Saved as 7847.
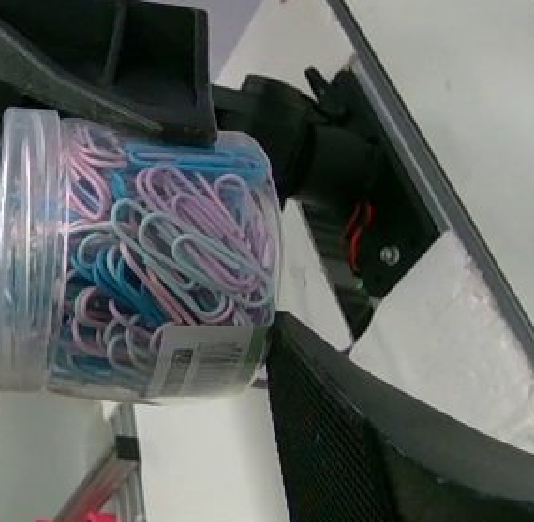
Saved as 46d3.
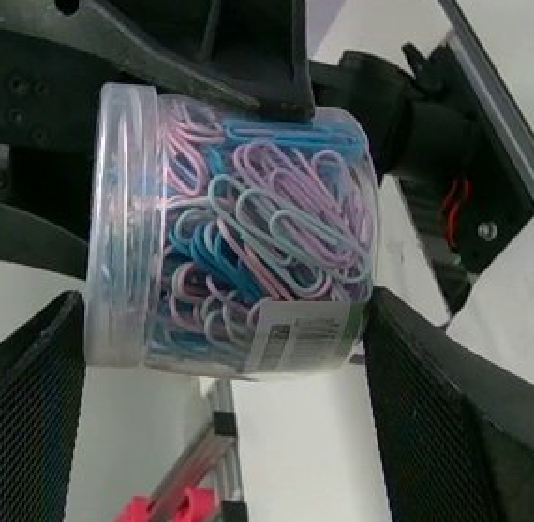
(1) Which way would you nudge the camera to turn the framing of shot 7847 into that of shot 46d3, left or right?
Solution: Left
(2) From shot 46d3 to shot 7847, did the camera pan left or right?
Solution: Right
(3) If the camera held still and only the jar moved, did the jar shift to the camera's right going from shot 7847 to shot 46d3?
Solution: Yes
